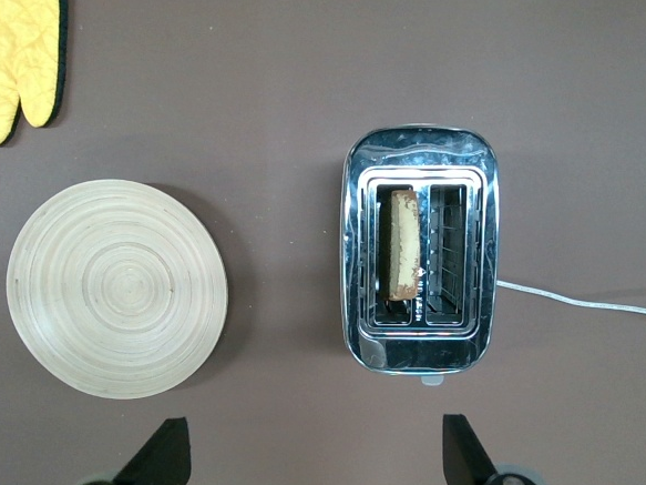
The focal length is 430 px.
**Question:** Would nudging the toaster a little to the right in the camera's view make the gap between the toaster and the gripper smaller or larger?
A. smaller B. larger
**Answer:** B. larger

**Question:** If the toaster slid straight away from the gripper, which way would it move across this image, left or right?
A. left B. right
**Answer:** B. right

